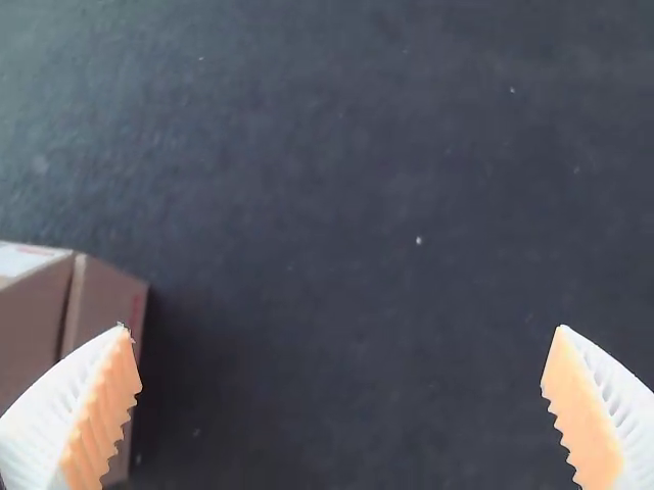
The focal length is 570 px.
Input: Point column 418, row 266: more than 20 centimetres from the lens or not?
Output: yes
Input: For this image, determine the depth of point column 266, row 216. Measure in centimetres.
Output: roughly 33.9 centimetres
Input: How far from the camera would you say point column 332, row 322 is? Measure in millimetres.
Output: roughly 321 millimetres
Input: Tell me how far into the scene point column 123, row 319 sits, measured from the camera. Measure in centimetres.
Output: roughly 29.8 centimetres
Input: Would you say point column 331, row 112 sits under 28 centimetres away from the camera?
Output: no
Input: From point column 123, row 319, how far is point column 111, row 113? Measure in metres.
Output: roughly 0.160 metres
